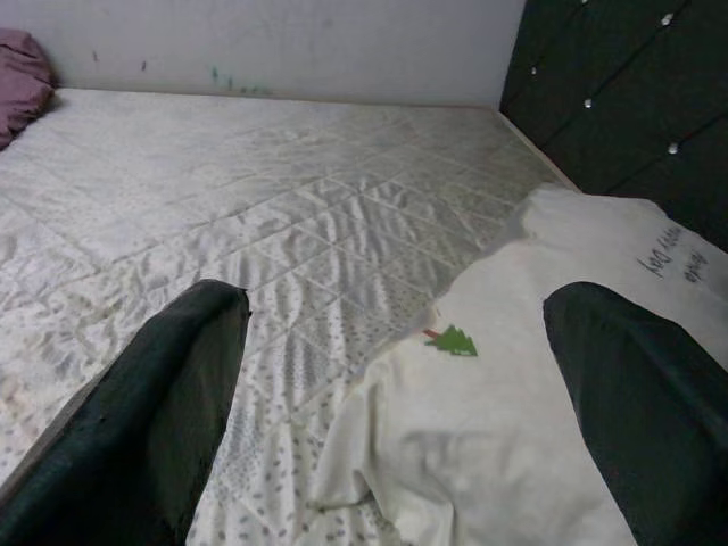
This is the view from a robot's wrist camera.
please estimate depth for the spot at pixel (504,189)
=> 98.0 centimetres
please estimate depth for the spot at pixel (597,247)
=> 53.2 centimetres
please estimate depth for the spot at pixel (287,287)
=> 67.7 centimetres
please estimate depth for the spot at pixel (131,108)
=> 114.6 centimetres
please estimate depth for the spot at pixel (562,447)
=> 36.5 centimetres
please estimate depth for the spot at pixel (391,195)
=> 91.9 centimetres
need distance the spot at pixel (562,447) to the spot at pixel (597,247)
=> 26.3 centimetres
I want to know how far the spot at pixel (688,46) is from the camera.
=> 74.1 centimetres
